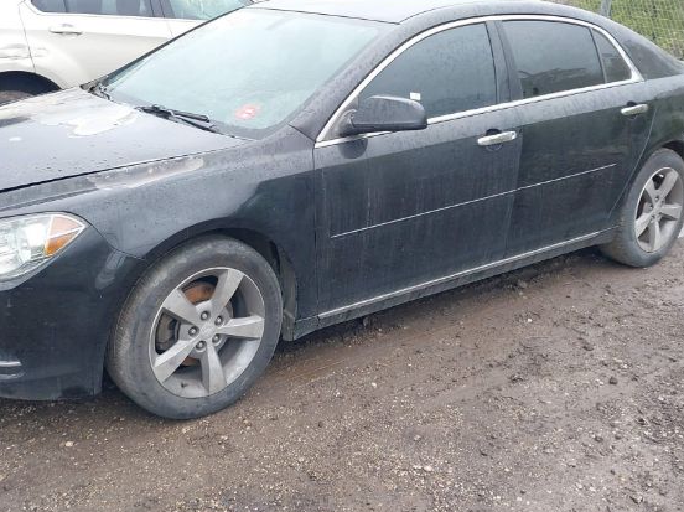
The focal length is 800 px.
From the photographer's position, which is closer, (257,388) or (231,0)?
(257,388)

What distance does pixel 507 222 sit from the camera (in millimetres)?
4090

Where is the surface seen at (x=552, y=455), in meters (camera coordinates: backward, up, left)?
(-3.22, -0.77, -0.81)

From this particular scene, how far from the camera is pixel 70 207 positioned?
2.77 metres

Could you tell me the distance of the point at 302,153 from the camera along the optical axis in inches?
129

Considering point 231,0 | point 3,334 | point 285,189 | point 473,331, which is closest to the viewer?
point 3,334

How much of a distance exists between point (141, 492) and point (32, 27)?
411 cm

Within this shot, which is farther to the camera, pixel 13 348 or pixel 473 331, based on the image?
pixel 473 331

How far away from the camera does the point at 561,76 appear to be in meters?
4.27

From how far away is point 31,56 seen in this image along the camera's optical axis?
18.4 ft

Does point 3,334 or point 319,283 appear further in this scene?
point 319,283

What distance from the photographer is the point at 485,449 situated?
3.22 meters

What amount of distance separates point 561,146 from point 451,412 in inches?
62.6

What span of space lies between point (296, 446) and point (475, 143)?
1653 millimetres

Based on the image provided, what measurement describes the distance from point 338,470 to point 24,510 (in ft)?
3.65

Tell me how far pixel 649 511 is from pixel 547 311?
162 centimetres

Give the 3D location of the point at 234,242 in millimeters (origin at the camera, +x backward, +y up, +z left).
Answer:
(-3137, 54, 425)

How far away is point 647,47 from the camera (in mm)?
4791

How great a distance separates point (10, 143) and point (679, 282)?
387 cm

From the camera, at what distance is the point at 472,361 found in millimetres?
3872

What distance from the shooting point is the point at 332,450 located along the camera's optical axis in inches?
123

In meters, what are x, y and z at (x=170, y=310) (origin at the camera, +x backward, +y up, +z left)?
(-3.01, -0.21, 0.65)

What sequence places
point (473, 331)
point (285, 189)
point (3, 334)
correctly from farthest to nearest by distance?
point (473, 331) → point (285, 189) → point (3, 334)
